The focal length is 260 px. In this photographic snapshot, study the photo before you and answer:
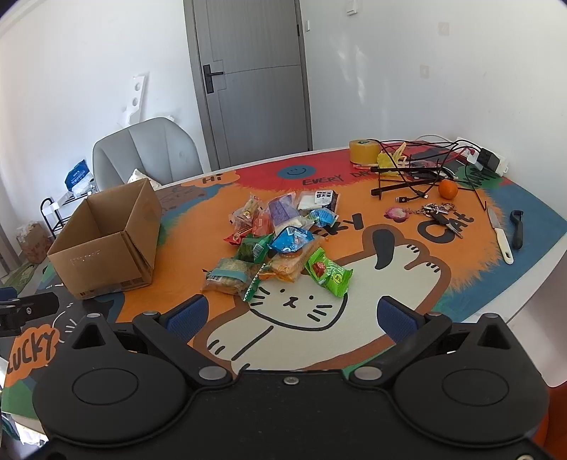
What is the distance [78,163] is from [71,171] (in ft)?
0.34

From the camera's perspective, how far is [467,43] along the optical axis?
1.666 ft

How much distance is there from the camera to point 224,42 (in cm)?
153.6

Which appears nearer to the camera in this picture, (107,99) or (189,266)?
(189,266)

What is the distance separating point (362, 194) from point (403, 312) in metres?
0.43

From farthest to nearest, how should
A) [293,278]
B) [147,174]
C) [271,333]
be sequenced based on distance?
[147,174] > [293,278] > [271,333]

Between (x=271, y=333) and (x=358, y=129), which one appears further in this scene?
(x=358, y=129)

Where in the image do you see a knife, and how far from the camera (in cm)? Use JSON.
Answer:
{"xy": [500, 233], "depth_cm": 35.7}

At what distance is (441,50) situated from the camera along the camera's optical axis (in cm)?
62.1

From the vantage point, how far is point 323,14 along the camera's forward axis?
4.059 feet

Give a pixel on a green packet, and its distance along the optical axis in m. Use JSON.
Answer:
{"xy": [327, 272], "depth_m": 0.306}

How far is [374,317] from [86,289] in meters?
0.40

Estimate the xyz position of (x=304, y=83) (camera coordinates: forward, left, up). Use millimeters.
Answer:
(1879, -104, 1196)

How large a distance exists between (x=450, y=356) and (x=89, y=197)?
0.58m

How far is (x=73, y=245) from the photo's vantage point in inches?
13.47

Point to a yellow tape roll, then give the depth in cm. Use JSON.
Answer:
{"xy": [361, 150], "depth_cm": 62.1}

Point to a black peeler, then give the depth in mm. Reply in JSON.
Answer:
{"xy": [517, 230], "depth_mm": 343}

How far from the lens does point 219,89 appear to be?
1730mm

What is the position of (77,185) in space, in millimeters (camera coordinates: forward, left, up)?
(1589, 1715, 383)

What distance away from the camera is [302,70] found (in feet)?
5.95

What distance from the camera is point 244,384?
0.174 feet
